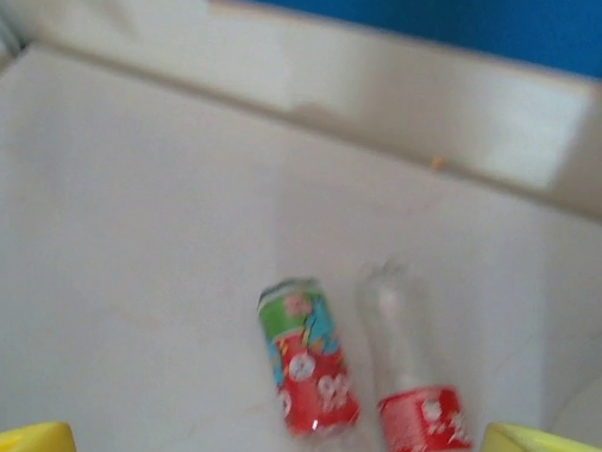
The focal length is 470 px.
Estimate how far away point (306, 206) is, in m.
0.501
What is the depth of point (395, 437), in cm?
33.9
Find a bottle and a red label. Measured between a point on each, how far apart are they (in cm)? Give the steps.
Bottle: at (428, 443), depth ≈ 32.3 cm
Red label: at (422, 419), depth ≈ 33.1 cm
Offset across the image ≈ 1.4 cm
Depth offset = 33.1 - 32.3 = 0.8 cm
Distance = √(offset across the image² + depth offset²) = √(1.4² + 0.8²) = 1.6 cm
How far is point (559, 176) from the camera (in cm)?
44.7
